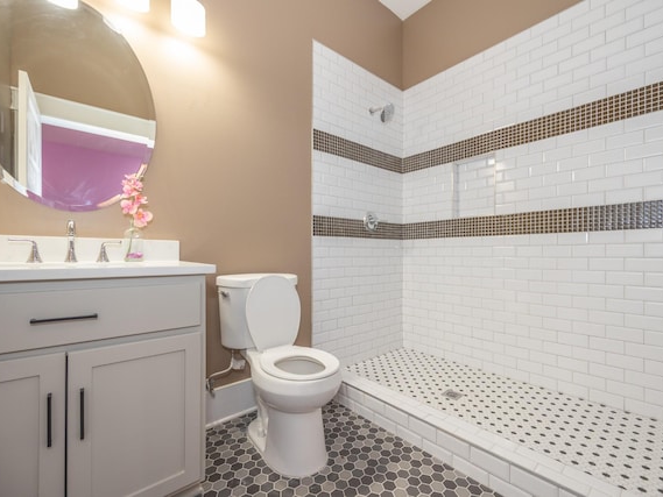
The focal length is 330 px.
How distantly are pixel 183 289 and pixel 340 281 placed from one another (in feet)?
4.38

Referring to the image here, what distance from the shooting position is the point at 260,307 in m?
1.72

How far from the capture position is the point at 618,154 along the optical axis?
174 cm

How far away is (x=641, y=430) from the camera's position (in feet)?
5.10

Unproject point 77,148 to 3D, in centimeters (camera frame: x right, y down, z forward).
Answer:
(-112, -44, 149)

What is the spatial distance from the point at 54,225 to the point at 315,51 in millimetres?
1882

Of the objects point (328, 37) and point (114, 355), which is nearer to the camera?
point (114, 355)

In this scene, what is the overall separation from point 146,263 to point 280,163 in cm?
99

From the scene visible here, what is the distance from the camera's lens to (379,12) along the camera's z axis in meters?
2.72

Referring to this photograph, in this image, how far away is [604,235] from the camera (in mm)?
1791

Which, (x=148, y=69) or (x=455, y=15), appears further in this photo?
(x=455, y=15)

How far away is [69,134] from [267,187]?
956mm

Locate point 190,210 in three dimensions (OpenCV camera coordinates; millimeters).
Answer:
(-743, -203, 1764)

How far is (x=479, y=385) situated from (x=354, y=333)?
92 cm

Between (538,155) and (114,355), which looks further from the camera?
(538,155)

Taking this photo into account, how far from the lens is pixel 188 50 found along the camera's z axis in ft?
5.78

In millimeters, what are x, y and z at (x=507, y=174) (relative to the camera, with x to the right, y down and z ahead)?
(1209, -511, 2201)

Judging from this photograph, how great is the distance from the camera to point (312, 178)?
2.28 meters

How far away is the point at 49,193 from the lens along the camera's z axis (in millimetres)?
1420

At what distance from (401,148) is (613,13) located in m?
1.53

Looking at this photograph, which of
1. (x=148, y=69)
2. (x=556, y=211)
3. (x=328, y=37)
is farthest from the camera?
(x=328, y=37)

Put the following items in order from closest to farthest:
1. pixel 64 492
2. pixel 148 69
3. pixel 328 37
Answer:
pixel 64 492 < pixel 148 69 < pixel 328 37

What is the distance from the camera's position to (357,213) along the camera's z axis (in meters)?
2.55
